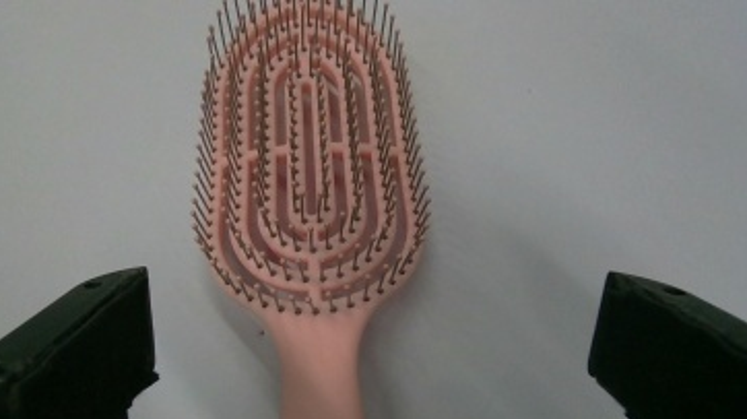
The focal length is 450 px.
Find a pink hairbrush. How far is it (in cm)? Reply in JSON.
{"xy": [312, 209], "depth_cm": 14.1}
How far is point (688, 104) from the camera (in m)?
0.17
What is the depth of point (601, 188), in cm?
15.5
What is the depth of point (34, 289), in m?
0.15
